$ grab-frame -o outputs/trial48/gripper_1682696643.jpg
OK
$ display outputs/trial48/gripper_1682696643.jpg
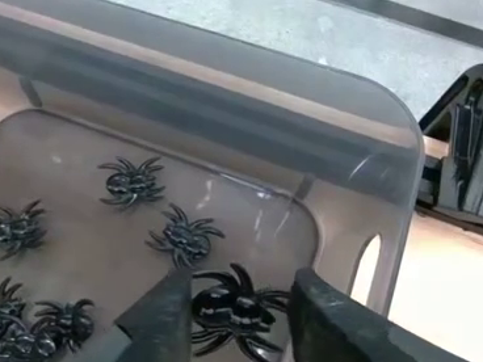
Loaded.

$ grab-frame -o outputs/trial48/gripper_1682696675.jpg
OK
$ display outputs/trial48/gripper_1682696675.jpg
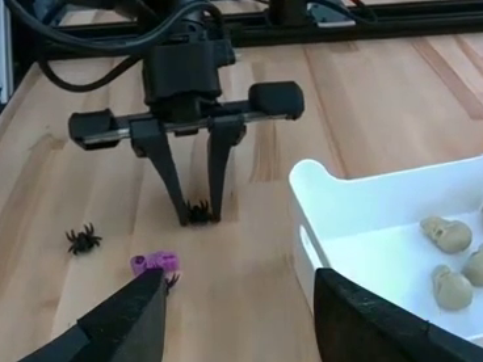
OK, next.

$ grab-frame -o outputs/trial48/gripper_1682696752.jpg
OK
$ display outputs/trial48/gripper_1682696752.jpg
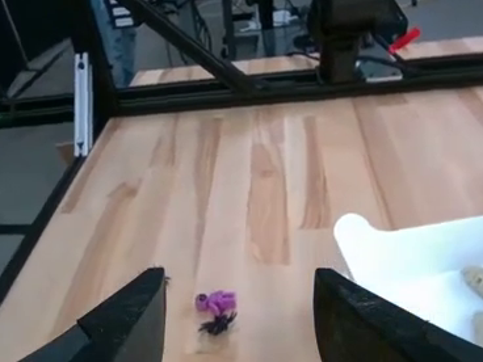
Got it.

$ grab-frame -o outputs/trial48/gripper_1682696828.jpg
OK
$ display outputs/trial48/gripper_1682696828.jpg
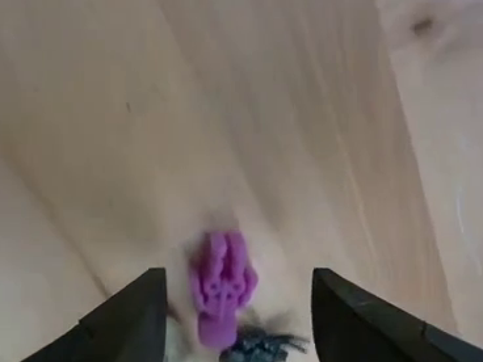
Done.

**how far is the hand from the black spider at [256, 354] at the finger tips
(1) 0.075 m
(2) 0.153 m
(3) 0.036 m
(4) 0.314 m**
(3) 0.036 m

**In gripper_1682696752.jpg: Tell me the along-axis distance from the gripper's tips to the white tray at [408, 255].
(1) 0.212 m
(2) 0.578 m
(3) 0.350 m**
(1) 0.212 m

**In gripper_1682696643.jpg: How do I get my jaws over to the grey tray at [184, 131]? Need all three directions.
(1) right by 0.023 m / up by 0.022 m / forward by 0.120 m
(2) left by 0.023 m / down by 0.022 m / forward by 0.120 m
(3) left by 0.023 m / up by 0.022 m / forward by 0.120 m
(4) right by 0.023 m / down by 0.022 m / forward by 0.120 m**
(3) left by 0.023 m / up by 0.022 m / forward by 0.120 m

